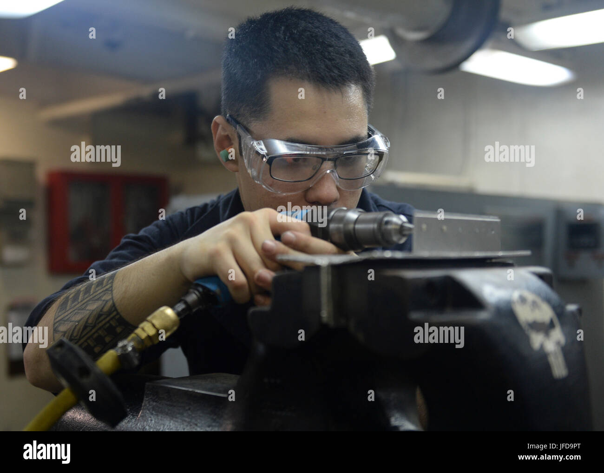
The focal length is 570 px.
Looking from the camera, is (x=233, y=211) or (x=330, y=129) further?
(x=233, y=211)

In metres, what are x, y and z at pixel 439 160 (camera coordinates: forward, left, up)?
(4.80, -1.17, 0.64)

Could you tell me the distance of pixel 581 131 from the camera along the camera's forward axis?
4.16m

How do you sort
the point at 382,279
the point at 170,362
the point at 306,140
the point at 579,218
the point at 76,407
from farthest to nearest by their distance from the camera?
1. the point at 579,218
2. the point at 170,362
3. the point at 306,140
4. the point at 76,407
5. the point at 382,279

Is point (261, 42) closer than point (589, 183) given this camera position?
Yes

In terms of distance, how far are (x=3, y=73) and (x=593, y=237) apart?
4434 mm

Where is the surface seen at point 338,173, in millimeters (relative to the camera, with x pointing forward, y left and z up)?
(1170, -76, 131)

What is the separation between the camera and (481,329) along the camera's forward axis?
561mm

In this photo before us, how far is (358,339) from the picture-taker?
1.95 ft

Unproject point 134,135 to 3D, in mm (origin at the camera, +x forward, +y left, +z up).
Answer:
(5387, 1590, 955)

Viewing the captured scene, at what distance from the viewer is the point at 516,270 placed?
0.68 m

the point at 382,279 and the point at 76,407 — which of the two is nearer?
the point at 382,279

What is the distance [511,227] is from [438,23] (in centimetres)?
111

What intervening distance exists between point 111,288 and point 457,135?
4181 millimetres

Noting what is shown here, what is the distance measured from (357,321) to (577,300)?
2961mm

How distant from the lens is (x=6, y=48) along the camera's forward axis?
12.8 ft

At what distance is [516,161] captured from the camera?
15.1ft

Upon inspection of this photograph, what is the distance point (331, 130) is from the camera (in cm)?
114

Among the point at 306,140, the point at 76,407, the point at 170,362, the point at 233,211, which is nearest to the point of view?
the point at 76,407

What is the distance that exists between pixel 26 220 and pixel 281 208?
4018 mm

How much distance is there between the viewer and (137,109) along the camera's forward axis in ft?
17.1

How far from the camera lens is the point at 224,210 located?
1.48m

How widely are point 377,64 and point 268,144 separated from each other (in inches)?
139
